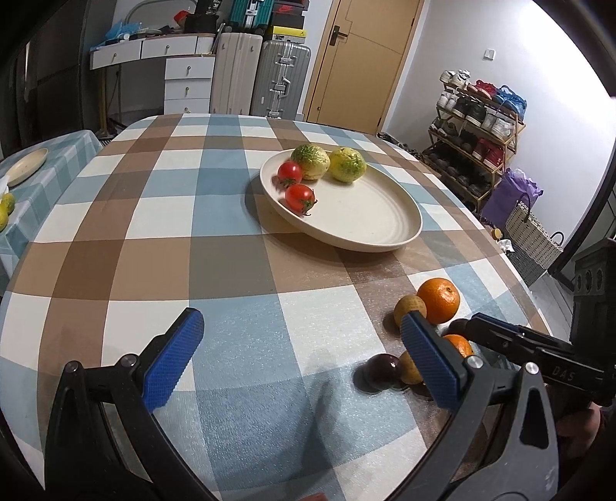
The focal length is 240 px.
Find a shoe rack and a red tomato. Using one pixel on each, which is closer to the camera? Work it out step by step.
Shoe rack: at (482, 166), depth ≈ 115.8 cm
Red tomato: at (300, 199), depth ≈ 23.1 cm
Compare the depths: 23.1 < 115.8
Closer: red tomato
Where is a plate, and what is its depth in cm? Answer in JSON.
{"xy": [370, 214], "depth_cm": 28.0}
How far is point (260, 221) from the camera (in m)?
0.230
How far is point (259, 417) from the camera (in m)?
0.106
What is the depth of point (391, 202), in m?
0.311
